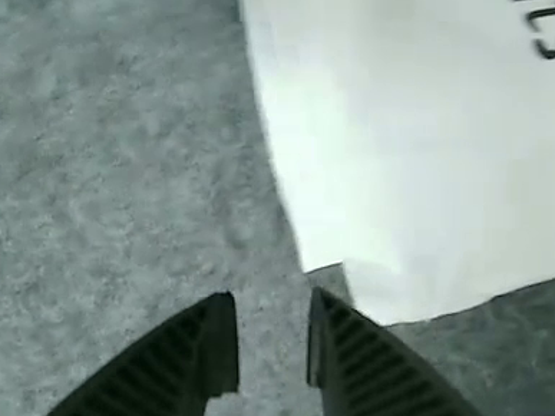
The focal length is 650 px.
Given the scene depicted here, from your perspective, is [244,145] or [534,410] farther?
[534,410]

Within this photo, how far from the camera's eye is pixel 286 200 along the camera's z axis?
19.6cm

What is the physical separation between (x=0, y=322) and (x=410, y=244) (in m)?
0.134

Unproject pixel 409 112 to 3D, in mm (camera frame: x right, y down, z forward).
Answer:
(38, -27, 187)

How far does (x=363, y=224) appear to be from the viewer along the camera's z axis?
0.655ft

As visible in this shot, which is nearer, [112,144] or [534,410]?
[112,144]

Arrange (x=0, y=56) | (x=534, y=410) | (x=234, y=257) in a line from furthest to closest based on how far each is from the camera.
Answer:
(x=534, y=410), (x=234, y=257), (x=0, y=56)

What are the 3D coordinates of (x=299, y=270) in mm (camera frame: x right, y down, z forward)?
(7, 20, 206)

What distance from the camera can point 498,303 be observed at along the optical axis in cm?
21.2

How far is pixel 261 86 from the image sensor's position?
18.3cm

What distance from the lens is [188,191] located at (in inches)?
7.66

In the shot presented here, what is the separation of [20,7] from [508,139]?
0.464 feet

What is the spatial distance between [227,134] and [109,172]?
3.7 centimetres

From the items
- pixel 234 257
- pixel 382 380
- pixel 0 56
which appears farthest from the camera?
pixel 234 257

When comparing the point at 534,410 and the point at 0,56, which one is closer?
the point at 0,56

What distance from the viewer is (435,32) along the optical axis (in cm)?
17.8

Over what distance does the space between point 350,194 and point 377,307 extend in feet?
0.135

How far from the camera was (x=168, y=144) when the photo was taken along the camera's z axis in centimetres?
18.9

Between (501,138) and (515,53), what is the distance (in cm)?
2.4

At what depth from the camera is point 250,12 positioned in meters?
0.175

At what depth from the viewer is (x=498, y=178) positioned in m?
0.195

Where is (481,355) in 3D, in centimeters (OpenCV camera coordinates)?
(6.9, 5.0, 21.9)
